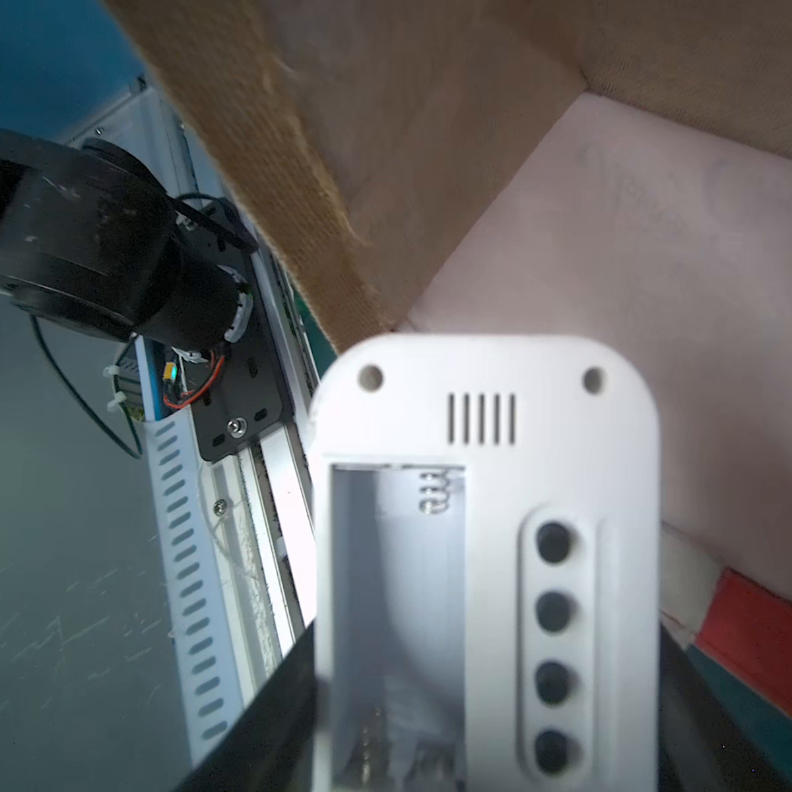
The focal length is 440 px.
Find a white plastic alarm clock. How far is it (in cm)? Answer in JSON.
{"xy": [486, 443], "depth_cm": 6.6}
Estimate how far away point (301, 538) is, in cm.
28.0
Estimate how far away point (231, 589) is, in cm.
28.4
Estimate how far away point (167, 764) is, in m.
0.26
